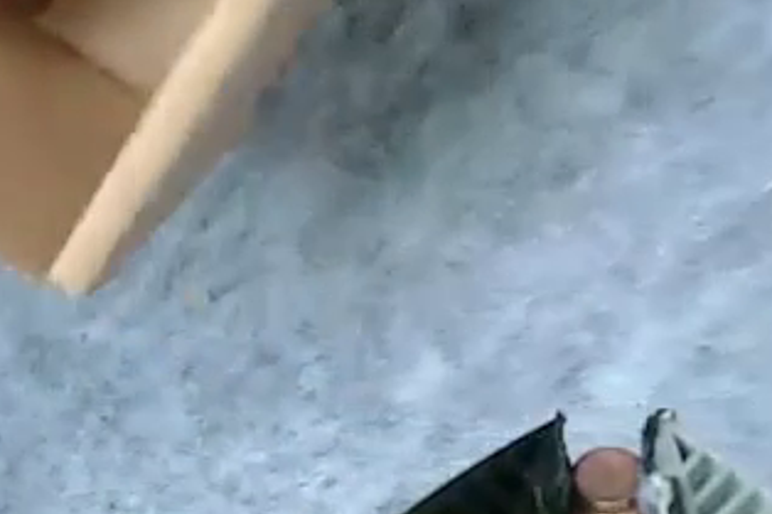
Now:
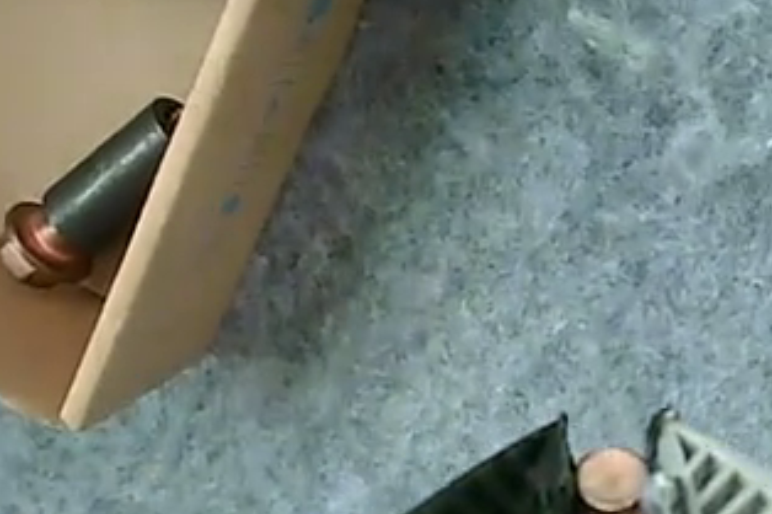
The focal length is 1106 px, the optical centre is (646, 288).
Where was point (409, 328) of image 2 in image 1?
[552, 148]
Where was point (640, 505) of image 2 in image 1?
moved
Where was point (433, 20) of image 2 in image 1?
out of view
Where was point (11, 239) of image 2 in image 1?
out of view
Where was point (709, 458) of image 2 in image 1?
on the gripper
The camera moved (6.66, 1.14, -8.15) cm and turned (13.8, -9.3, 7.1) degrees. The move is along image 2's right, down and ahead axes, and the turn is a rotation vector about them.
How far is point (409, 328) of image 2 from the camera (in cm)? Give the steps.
Match in image 1: (552, 148)
Lens distortion: small
Corrected for the turn = (552, 148) rotated by (-13.8, 9.3, -7.1) degrees = (732, 417)
Parallax in x = 732 − 409 = 323 px
Pixels from centre = 732 − 646 = 86 px
Depth = (focal length × move right − pixels from centre × move ahead) ÷ parallax = (1106 × 6.66 − 86 × (-8.15)) ÷ 323 = (7365.96 − (-700.9)) ÷ 323 = 8066.86 ÷ 323 = 25.0 cm
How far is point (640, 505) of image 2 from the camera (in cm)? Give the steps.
Match in image 1: it moved, so can't triangulate
Depth ≈ 11.6 cm
